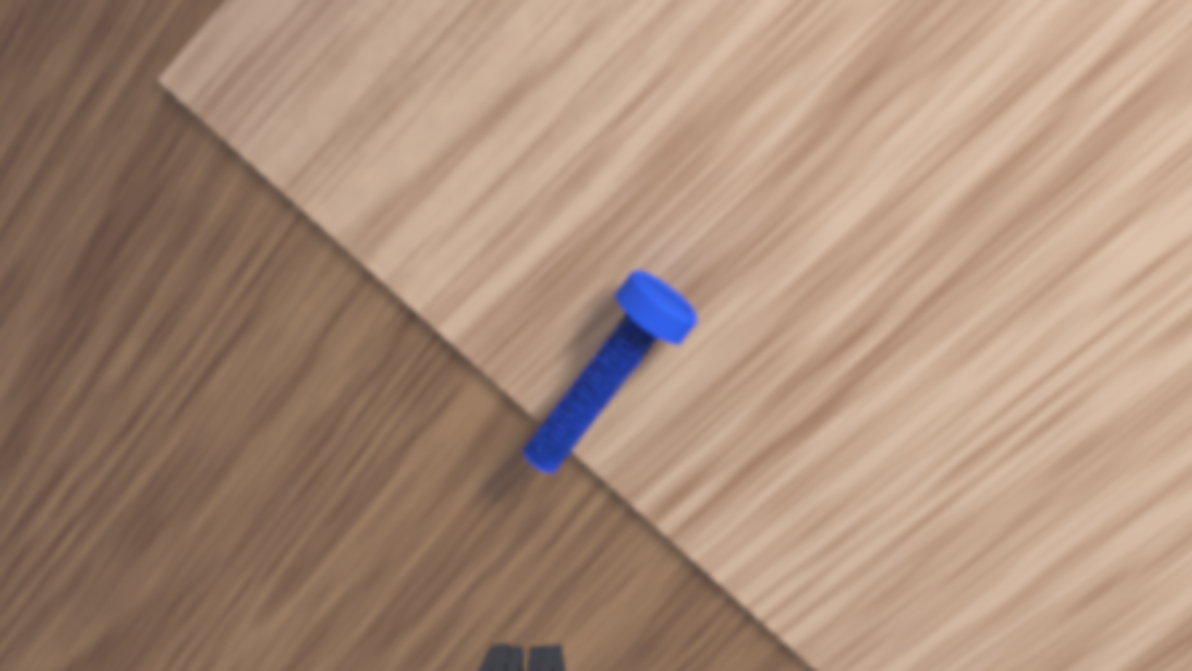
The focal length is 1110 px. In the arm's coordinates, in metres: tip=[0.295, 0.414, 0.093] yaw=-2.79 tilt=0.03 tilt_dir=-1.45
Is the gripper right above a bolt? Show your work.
Bolt: pixel (611, 364)
Going straight down, the gripper lands at: (570, 346)
Error right in the picture ≈ 0.009 m
Error up in the picture ≈ 0.000 m
Picture right, in the arm's axes = (cos(yaw), sin(yaw)) = (cos(-2.79), sin(-2.79)) = (-0.939, -0.344)
Picture up, in the arm's axes = (-sin(yaw), cos(yaw)) = (0.344, -0.939)
Move = error right · picture right + error up · picture up = 0.009 · (-0.939, -0.344) + 0.000 · (0.344, -0.939) = (-0.008, -0.003) m
Goal = tip + move = (0.295, 0.414) + (-0.008, -0.003) = (0.287, 0.411) m
Length of the move = √((-0.008)² + (-0.003)²) = 0.009 m
Lined up (within 0.02 m)? 0.009 < 0.02, so yes
